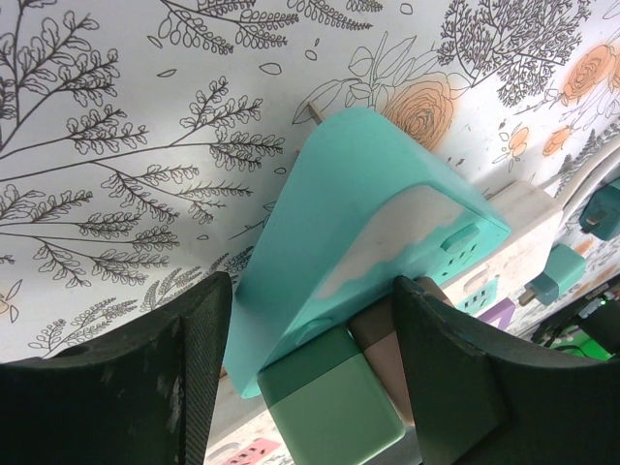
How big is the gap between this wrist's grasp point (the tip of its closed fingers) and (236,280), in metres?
0.04

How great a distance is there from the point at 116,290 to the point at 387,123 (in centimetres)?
11.0

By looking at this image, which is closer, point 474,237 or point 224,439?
point 474,237

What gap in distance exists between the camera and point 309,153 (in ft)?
0.34

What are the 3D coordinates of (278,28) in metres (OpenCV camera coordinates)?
(-0.008, -0.057, 0.104)

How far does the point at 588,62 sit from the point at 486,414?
193mm

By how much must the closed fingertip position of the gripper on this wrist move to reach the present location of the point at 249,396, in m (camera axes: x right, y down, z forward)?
(-0.026, 0.053, 0.017)

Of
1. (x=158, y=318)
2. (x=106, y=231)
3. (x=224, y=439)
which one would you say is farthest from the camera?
(x=224, y=439)

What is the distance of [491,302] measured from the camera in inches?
9.82

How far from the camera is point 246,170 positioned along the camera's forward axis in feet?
0.43

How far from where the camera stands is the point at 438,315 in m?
0.10

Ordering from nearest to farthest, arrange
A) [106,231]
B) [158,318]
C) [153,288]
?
[158,318] → [106,231] → [153,288]

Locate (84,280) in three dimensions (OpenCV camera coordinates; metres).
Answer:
(-0.076, 0.016, 0.129)

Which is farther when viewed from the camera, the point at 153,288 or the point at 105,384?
the point at 153,288

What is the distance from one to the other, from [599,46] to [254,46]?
172mm

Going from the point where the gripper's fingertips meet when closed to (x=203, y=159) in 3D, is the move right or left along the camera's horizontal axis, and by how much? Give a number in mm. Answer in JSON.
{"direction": "left", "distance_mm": 34}

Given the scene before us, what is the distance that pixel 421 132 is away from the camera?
159 mm

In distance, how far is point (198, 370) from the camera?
0.11 m

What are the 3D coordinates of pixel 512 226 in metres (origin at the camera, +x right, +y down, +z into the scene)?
(0.111, -0.004, 0.202)

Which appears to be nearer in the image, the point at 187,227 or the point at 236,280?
the point at 187,227

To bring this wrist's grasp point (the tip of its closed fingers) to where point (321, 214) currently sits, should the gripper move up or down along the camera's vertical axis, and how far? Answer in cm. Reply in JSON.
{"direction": "up", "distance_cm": 2.4}

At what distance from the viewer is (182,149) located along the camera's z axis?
115mm

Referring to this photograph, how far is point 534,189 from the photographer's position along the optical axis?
0.694 feet

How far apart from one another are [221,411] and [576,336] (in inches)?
24.50

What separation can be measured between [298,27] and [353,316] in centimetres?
10.3

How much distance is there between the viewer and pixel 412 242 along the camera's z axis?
4.87 inches

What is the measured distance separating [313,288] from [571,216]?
0.29 m
